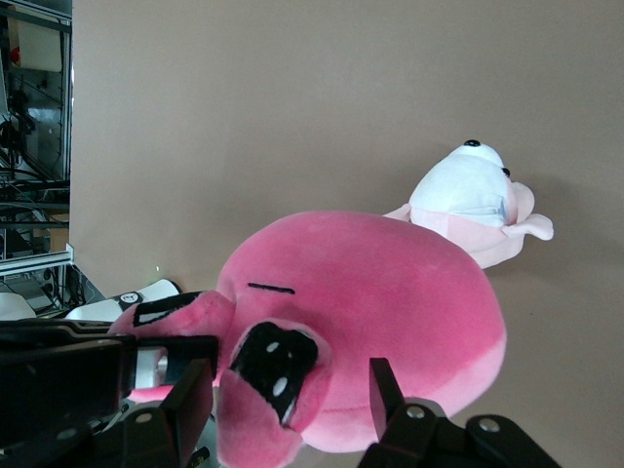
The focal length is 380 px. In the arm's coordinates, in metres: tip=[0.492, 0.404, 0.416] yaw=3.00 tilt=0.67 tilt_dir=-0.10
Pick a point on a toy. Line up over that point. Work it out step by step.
Toy: pixel (326, 292)
Where the gripper would land: (289, 372)
Offset right in the image ≈ -0.011 m (measured parallel to the ground, though from here the point appears right of the landing spot)
Offset up in the image ≈ 0.025 m
Image right, in the arm's axes = (cos(yaw), sin(yaw)) = (cos(3.00), sin(3.00)) = (-0.990, 0.141)
Image up, in the arm's axes = (-sin(yaw), cos(yaw)) = (-0.141, -0.990)
Move = offset right · image right + offset up · image up = -0.011 · (-0.990, 0.141) + 0.025 · (-0.141, -0.990) = (0.007, -0.026) m
Goal = tip + move = (0.492, 0.404) + (0.007, -0.026) = (0.499, 0.378) m
Length of the move = √(0.007² + (-0.026)²) = 0.027 m
Lined up to begin with (within 0.02 m)? 0.027 ≥ 0.02, so no
